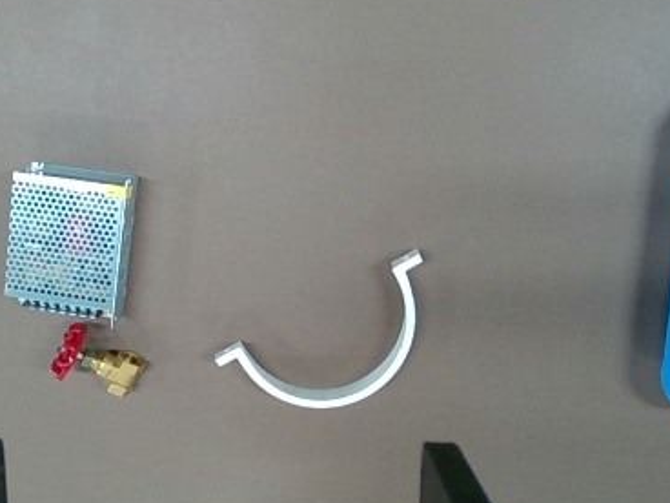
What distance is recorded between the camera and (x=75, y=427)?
0.649 metres

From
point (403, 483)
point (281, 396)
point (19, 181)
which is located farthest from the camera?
point (403, 483)

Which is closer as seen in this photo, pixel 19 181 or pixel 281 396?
pixel 19 181

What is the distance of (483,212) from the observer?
0.617m

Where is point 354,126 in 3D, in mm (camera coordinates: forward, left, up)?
(601, -15, 106)

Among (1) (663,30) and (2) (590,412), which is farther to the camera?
(2) (590,412)

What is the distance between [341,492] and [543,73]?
1.345 ft

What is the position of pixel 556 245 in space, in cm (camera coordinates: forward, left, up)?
(62.4, -18.6, 0.6)

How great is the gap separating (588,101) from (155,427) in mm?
475

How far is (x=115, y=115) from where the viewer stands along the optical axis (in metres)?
0.595

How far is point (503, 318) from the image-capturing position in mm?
635

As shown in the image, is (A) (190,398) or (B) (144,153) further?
(A) (190,398)

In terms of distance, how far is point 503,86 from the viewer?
1.960ft

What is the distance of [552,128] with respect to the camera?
605 mm

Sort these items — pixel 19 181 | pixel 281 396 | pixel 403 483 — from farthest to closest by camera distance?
pixel 403 483, pixel 281 396, pixel 19 181

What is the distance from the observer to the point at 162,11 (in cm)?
57.9

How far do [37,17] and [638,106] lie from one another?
513 mm

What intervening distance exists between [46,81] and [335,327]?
0.335 metres

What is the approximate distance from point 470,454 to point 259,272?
0.823 feet

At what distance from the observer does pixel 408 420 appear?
652 millimetres

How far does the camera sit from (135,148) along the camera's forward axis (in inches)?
23.65

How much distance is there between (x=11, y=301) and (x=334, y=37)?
375mm

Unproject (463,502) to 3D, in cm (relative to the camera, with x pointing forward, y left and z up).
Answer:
(12.9, -2.2, -4.4)
